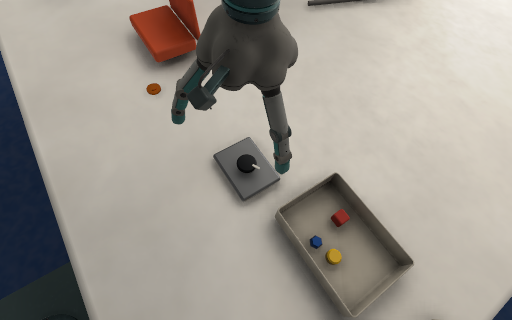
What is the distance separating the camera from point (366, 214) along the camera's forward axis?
0.537 meters

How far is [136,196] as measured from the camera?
54.7cm

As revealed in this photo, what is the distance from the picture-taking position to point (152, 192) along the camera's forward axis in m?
0.553

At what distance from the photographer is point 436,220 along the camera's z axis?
57.1 centimetres

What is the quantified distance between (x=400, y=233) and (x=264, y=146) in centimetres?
34.7

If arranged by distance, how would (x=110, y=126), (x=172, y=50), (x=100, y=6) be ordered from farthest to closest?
(x=100, y=6) → (x=172, y=50) → (x=110, y=126)

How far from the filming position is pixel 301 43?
0.815 meters

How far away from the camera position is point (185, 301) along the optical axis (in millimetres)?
464

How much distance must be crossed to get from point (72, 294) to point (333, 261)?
852 millimetres

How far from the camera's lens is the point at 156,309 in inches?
17.90

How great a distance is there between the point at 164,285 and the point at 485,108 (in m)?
0.932

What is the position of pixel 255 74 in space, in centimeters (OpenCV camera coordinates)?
(-0.1, -9.5, 29.2)

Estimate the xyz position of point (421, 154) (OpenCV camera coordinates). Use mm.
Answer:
(409, -14, 651)

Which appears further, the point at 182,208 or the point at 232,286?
the point at 182,208

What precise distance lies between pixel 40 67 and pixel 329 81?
77.6cm

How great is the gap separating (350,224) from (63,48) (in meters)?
0.873

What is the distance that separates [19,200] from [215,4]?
129.5 centimetres

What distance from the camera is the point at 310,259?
47.3 cm

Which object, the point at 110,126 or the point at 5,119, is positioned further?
the point at 5,119

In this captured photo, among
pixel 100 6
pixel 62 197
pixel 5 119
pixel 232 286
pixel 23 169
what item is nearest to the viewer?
pixel 232 286

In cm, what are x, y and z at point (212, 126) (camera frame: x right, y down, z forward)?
(-10.6, -8.2, 64.4)

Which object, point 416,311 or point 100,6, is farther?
point 100,6

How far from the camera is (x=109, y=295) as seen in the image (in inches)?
18.08
